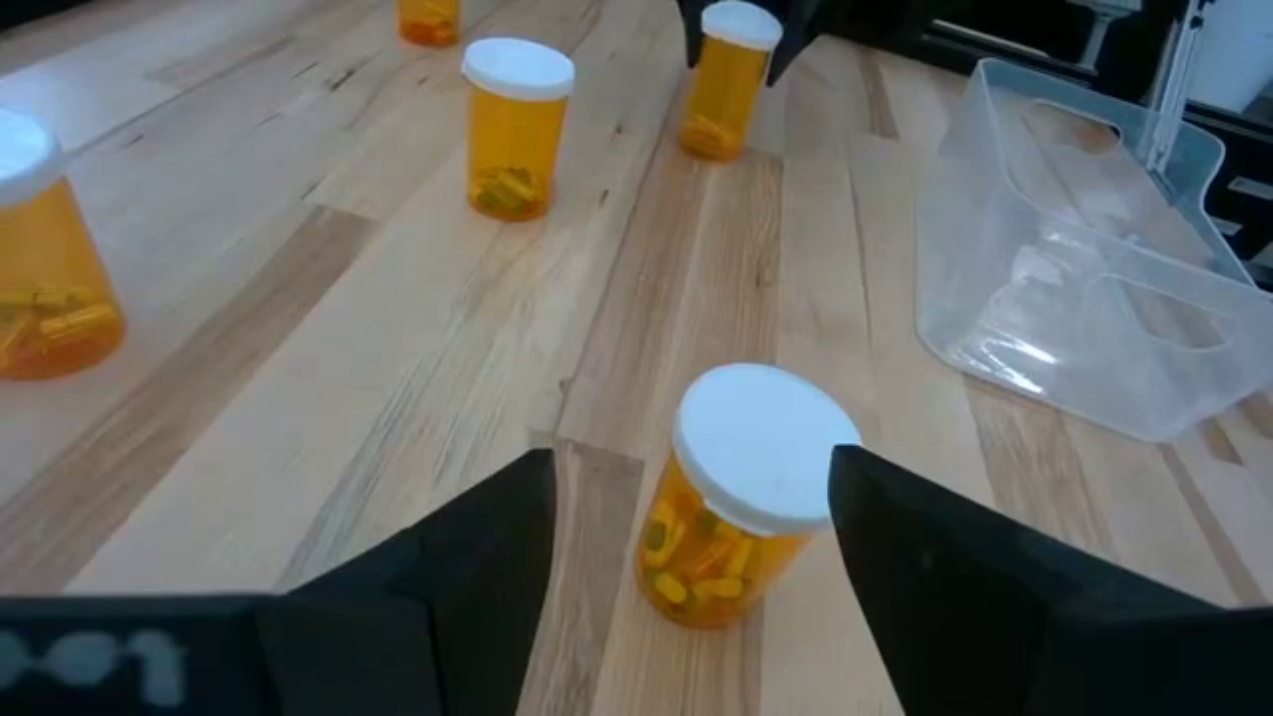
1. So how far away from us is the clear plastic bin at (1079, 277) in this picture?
about 0.243 m
